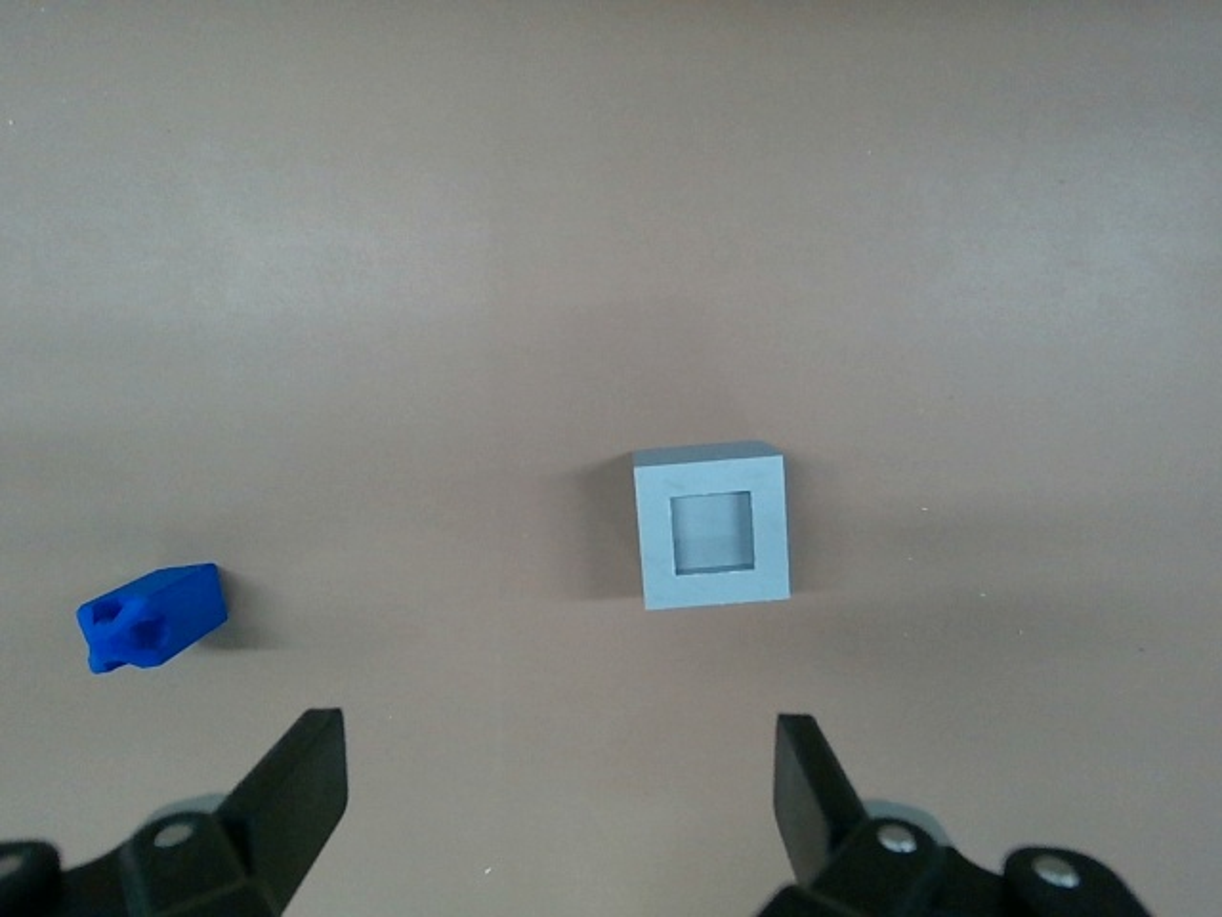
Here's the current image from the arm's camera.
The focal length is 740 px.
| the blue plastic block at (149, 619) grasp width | 2.2 inches. |
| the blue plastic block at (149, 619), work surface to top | 3.5 inches. |
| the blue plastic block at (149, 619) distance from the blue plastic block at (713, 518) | 14.3 inches. |
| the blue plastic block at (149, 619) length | 3.6 inches. |
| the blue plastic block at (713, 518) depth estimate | 17.9 inches. |
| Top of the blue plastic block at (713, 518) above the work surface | 3.2 inches. |
